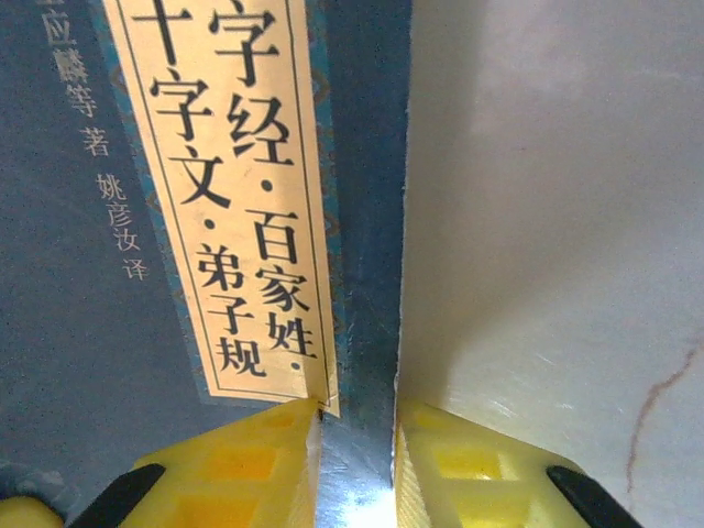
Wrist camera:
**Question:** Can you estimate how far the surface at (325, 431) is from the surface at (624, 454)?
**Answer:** ~5.8 centimeters

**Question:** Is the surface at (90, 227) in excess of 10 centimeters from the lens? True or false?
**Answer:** False

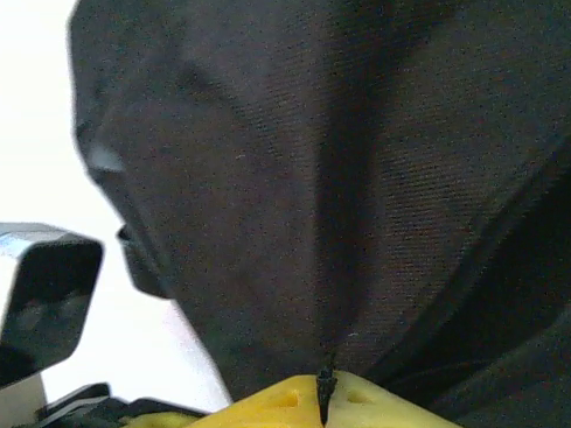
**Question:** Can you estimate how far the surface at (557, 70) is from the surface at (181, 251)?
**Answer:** ~12.4 centimeters

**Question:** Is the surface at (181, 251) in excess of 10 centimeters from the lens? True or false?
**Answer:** True

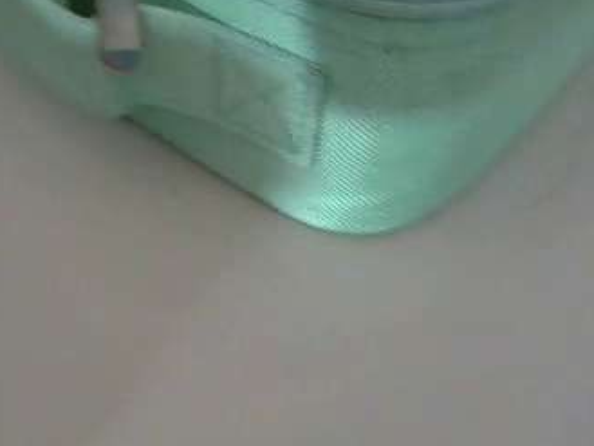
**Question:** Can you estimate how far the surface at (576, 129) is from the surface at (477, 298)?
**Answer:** ~8.8 centimeters

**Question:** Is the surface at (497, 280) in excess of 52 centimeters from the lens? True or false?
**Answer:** False

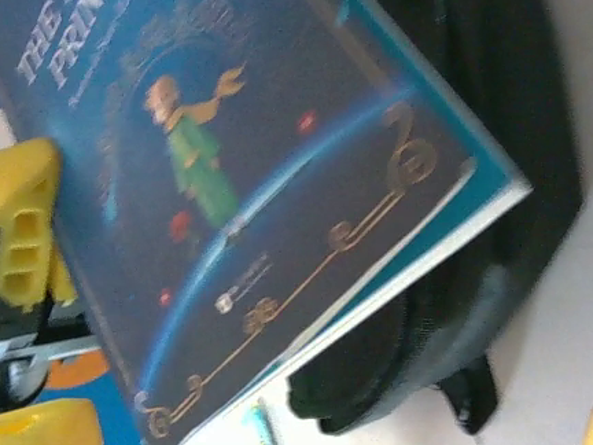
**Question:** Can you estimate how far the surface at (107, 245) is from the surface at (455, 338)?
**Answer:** ~14.4 centimeters

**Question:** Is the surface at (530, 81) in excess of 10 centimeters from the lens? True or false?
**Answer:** True

